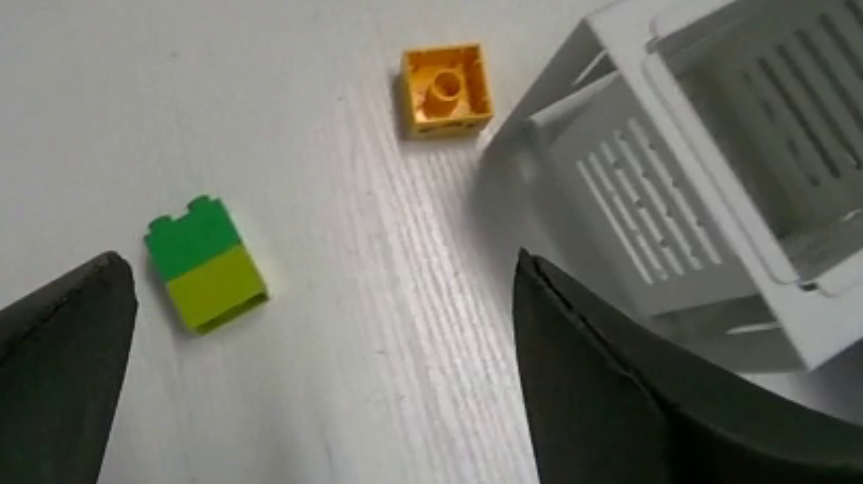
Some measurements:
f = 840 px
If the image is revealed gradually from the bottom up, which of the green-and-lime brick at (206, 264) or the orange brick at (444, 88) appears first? the green-and-lime brick
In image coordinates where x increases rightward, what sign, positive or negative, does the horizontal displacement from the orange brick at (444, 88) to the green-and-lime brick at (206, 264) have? negative
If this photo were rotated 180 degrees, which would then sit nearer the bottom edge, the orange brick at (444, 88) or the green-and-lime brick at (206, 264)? the orange brick
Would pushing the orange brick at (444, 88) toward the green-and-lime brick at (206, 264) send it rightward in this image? no
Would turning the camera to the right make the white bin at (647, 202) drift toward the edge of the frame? no
